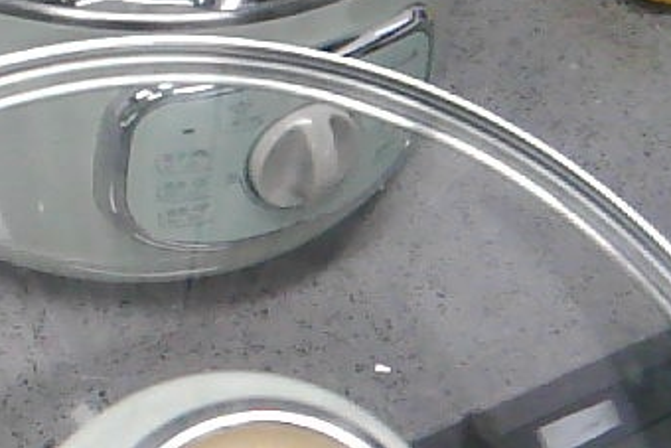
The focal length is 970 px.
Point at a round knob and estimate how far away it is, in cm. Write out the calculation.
Position in the image: (304, 156)
Opposite edges: (253, 183), (355, 132)
Span in pixels = sqrt((355 - 253)^2 + (183 - 132)^2) = 114 px
Real span: about 3.7 cm
Distance from the camera = focal length * real span / span in pixels = 970 * 3.7 / 114 = 31.5 cm
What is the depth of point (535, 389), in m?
0.371
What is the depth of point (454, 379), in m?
0.368
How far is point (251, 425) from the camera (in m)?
0.113
